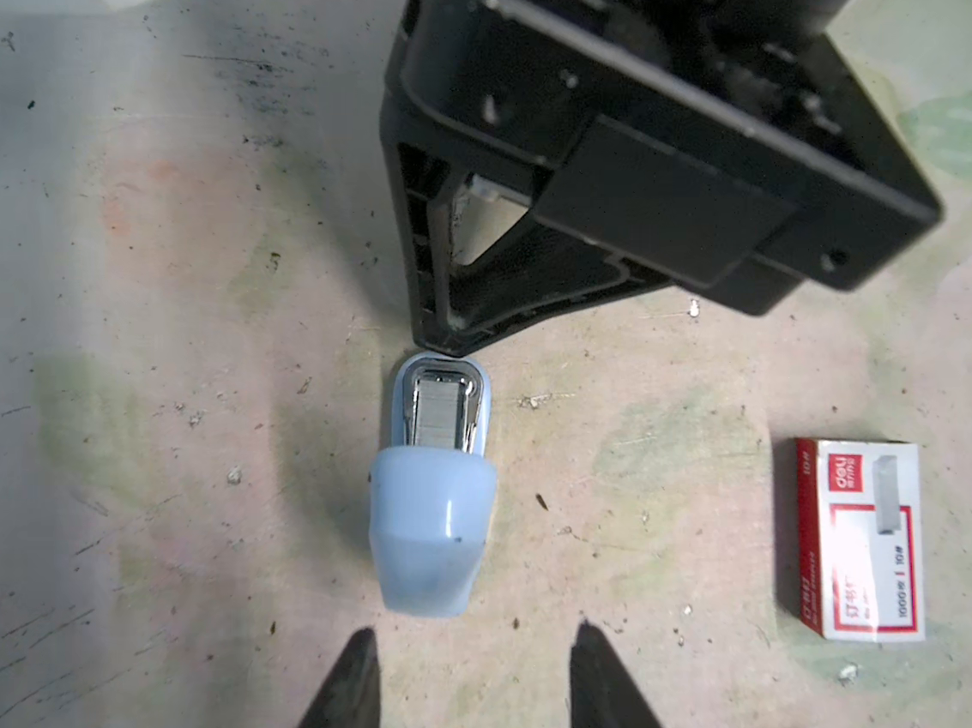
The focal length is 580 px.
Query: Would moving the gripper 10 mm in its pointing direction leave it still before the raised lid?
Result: Yes.
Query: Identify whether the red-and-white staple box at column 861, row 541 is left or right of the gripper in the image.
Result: right
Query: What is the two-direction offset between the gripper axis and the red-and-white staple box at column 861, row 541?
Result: 112 mm to the right, 38 mm down.
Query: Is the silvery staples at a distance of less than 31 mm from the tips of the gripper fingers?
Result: No.
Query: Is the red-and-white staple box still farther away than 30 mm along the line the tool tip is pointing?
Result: Yes.
